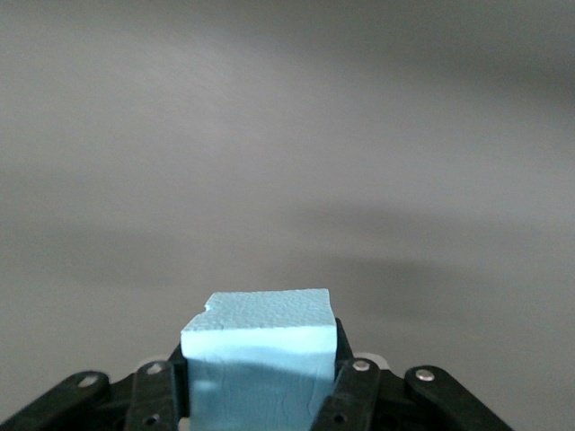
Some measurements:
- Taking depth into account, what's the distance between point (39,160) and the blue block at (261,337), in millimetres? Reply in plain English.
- About 428 mm.
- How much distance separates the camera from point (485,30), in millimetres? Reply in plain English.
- About 369 mm from the camera.
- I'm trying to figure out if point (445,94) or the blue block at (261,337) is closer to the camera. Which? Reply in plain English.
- That would be the blue block at (261,337).
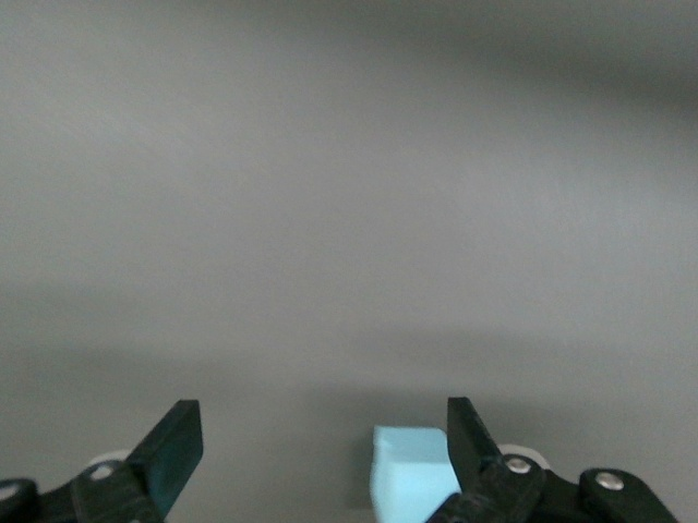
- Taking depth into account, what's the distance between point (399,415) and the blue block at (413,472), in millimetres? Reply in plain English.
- About 65 mm.
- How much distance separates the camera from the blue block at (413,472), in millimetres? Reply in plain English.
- About 315 mm from the camera.
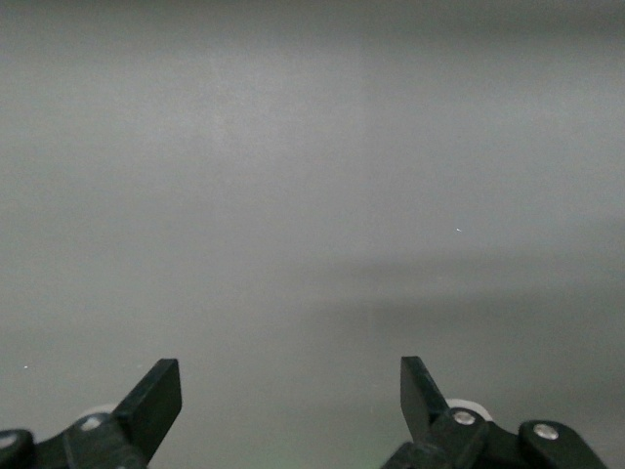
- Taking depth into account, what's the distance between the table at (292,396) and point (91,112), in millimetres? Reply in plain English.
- About 535 mm.
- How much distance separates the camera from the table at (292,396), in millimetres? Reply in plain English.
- About 624 mm from the camera.
